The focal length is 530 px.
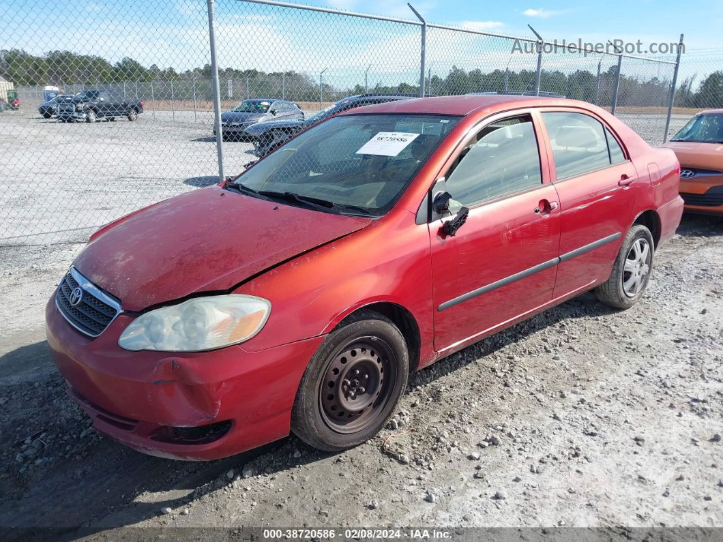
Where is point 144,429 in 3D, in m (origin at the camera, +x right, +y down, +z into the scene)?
(-0.93, 0.68, 2.29)

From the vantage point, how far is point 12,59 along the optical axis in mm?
5808

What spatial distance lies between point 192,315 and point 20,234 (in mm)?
5550

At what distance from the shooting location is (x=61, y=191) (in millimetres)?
9789

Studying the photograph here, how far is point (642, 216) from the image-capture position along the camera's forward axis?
450 centimetres

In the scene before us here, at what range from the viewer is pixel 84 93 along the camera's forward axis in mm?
11843

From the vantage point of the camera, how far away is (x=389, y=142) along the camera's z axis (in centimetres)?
329

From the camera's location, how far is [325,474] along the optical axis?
8.52 ft

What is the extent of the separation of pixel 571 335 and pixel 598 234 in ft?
2.64

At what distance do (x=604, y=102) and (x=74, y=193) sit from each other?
1238cm

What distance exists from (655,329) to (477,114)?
7.66 ft

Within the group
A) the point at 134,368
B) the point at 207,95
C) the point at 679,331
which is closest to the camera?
the point at 134,368

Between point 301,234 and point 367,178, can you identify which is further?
point 367,178

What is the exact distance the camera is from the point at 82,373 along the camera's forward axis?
2.38m

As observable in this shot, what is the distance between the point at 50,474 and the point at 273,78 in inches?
306

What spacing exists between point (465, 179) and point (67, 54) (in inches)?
184

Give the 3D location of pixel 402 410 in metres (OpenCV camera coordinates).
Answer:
(0.24, 0.81, 3.10)

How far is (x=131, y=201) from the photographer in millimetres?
8633

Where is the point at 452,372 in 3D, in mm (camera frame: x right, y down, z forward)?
(607, 677, 3553)

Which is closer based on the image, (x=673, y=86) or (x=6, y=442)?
(x=6, y=442)

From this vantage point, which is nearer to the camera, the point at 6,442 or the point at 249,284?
the point at 249,284

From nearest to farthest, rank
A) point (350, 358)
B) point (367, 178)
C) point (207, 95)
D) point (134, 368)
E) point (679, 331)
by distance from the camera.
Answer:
point (134, 368), point (350, 358), point (367, 178), point (679, 331), point (207, 95)

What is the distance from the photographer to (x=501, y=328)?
136 inches
